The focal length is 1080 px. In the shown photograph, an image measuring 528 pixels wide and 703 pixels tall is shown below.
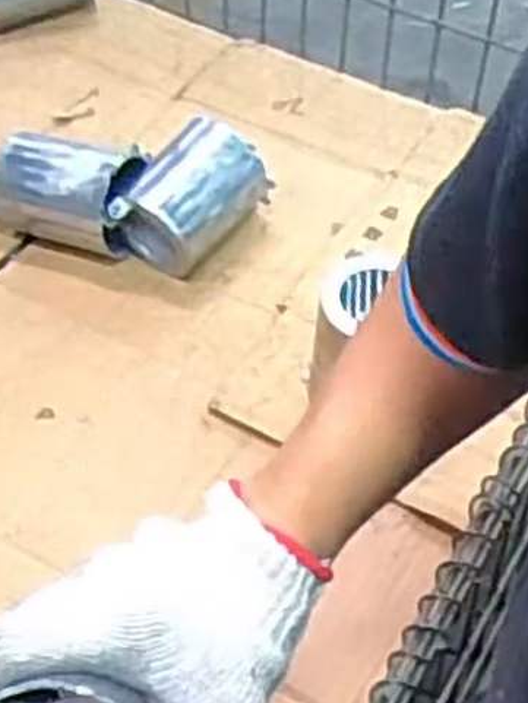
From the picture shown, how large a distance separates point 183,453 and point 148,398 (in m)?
0.062

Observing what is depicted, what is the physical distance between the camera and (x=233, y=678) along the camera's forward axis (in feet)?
1.478

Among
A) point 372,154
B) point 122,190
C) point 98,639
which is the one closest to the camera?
point 98,639

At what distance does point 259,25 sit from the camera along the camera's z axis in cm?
198.0

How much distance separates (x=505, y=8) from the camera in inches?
39.79

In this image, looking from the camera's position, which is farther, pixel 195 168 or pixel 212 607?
pixel 195 168

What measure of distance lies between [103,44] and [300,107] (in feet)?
0.794

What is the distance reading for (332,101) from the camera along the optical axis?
1.124 metres

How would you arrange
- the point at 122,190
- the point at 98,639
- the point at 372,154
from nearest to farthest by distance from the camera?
the point at 98,639
the point at 122,190
the point at 372,154

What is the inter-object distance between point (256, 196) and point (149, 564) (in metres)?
0.564

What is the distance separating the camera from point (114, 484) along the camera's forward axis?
2.704 ft

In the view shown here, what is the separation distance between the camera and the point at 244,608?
1.504ft

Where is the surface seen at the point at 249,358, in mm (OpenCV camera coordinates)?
(-11, 7, 895)

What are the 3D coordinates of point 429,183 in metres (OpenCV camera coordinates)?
(0.161, -0.161, 1.046)

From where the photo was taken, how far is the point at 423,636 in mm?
642

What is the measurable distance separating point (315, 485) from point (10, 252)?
0.595 m

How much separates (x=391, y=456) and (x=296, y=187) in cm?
59.4

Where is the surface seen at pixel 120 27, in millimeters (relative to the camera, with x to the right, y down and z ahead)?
(-155, -354, 1226)

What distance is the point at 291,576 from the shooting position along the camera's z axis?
467 millimetres

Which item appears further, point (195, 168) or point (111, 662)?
point (195, 168)

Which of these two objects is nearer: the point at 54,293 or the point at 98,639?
the point at 98,639

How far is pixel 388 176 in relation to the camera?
104.3 centimetres

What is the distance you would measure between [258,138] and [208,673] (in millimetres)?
729
